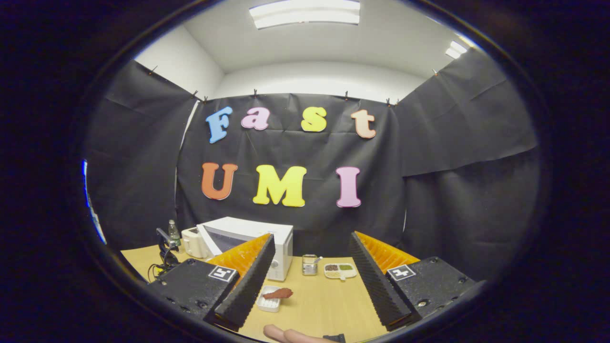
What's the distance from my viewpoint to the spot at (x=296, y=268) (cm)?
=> Roughly 66.7 centimetres.
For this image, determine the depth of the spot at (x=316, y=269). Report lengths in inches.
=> Roughly 25.1 inches.
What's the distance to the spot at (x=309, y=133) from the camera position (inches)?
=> Roughly 42.8 inches.
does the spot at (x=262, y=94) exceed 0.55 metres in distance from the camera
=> Yep.
